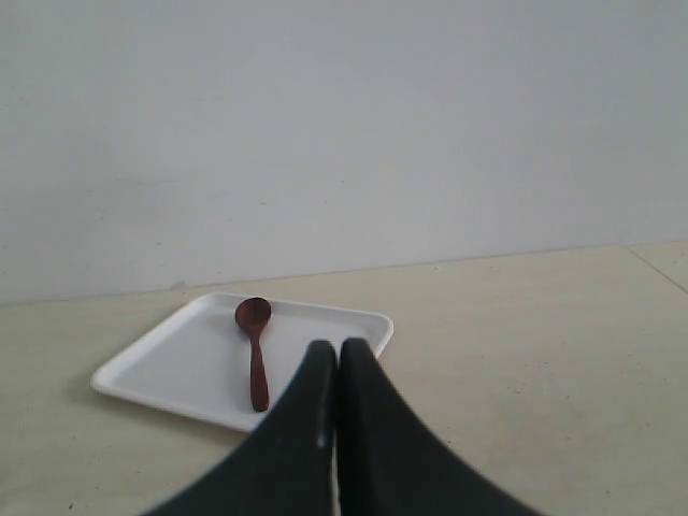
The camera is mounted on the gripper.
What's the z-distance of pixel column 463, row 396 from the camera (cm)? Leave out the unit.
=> 45.8
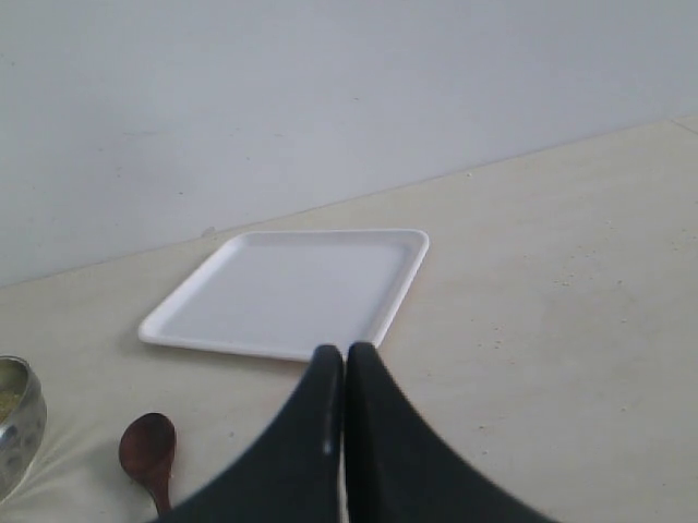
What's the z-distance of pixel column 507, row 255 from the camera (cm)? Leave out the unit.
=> 50.0
